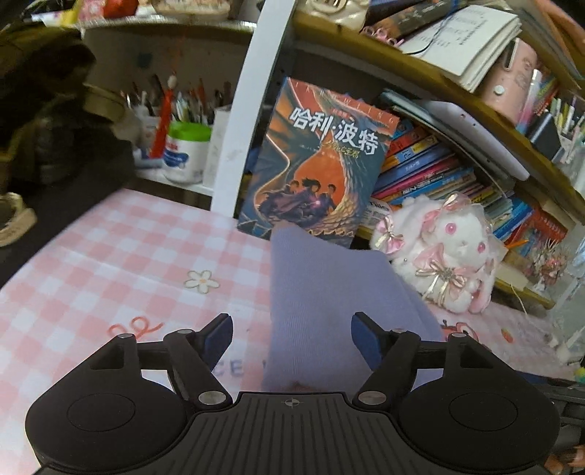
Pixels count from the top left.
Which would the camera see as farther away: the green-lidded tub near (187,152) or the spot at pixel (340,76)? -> The spot at pixel (340,76).
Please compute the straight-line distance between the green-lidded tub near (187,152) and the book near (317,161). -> 23.0 centimetres.
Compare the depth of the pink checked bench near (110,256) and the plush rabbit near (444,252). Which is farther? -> The plush rabbit.
